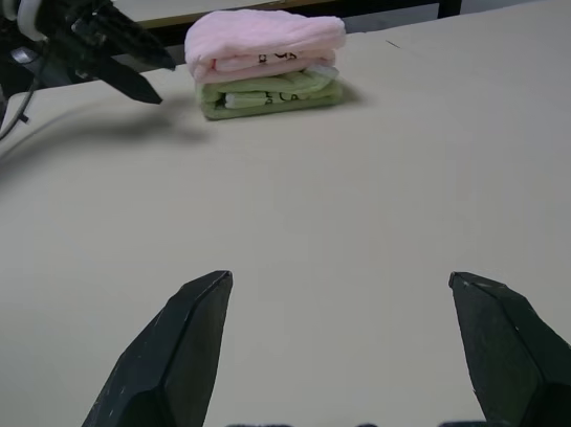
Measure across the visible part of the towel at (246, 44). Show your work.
Physical size: about 17.9 cm
Endpoints: (186, 49), (345, 38)
Apparent size = sqrt((345 - 186)^2 + (49 - 38)^2) = 159 px
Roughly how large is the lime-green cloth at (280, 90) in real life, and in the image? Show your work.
Physical size: about 16.8 cm
Endpoints: (201, 102), (337, 83)
Apparent size = sqrt((337 - 201)^2 + (102 - 83)^2) = 137 px
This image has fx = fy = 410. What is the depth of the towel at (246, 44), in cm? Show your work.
Depth = focal length * physical size / apparent size = 410 * 17.9 / 159 = 46.2 cm
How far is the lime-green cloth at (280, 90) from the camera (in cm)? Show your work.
Depth = focal length * physical size / apparent size = 410 * 16.8 / 137 = 50.3 cm
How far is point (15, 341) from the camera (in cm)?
24.8
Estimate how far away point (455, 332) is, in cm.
24.1
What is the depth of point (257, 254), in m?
0.298
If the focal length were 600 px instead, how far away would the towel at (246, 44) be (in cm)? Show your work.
Depth = focal length * physical size / apparent size = 600 * 17.9 / 159 = 67.5 cm
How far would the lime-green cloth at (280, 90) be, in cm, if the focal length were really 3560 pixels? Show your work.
Depth = focal length * physical size / apparent size = 3560 * 16.8 / 137 = 436.6 cm
